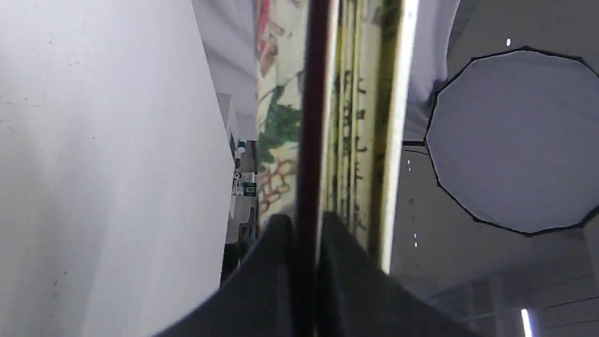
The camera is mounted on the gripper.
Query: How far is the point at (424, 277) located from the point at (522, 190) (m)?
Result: 2.63 m
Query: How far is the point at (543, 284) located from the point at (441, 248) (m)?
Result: 1.05 m
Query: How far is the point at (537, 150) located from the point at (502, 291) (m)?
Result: 1.88 m
